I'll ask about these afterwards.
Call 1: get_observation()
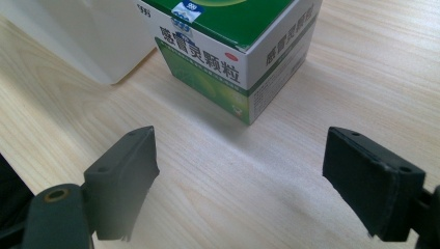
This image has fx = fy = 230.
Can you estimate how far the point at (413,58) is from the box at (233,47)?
Roughly 156 mm
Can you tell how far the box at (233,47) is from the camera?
Roughly 99 mm
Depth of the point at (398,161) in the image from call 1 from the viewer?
Roughly 69 mm
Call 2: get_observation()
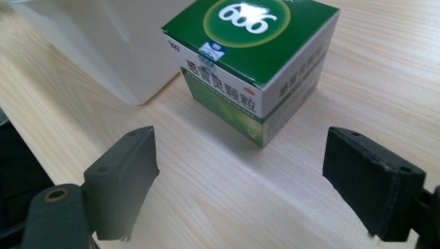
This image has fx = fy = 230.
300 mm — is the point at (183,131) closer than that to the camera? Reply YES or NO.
YES
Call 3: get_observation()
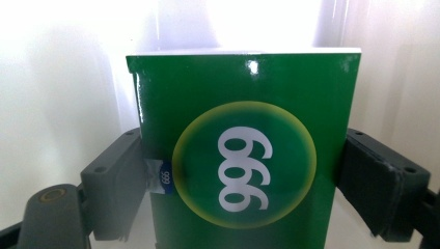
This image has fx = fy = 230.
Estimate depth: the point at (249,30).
Roughly 151 mm
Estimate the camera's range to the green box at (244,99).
Roughly 73 mm
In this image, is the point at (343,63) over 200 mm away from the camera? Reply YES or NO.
NO
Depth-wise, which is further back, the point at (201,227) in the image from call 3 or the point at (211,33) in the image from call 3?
The point at (211,33) in the image from call 3
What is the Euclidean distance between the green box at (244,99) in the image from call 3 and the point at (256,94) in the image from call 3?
Roughly 4 mm
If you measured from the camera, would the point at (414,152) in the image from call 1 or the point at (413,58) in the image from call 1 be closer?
The point at (414,152) in the image from call 1
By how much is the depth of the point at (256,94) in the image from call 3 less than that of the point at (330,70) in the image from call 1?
101 mm
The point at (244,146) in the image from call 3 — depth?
Roughly 78 mm
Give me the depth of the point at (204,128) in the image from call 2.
Roughly 194 mm
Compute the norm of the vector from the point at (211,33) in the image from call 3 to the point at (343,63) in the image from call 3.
Roughly 104 mm
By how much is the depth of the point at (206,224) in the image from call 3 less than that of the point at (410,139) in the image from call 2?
76 mm
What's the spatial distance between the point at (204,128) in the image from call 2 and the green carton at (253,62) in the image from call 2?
Roughly 88 mm
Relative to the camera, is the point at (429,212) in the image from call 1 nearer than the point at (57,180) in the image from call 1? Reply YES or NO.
YES
